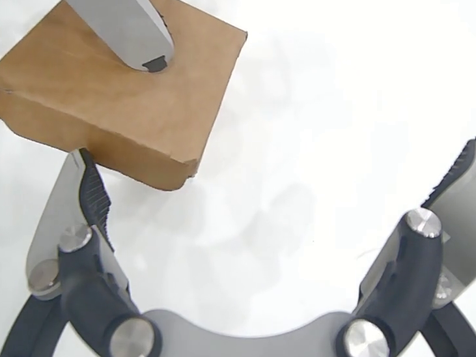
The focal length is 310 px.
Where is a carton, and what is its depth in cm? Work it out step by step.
Position in the image: (52, 70)
Opposite edges: (23, 37), (218, 112)
Span in the image = sqrt((218 - 23)**2 + (112 - 37)**2) = 209 px
Real span ~ 8.0 cm
Depth = focal length * real span / span in the image = 310 * 8.0 / 209 = 11.9 cm
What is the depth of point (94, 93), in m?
0.12
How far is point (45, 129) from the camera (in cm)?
12.1
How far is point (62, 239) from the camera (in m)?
0.08
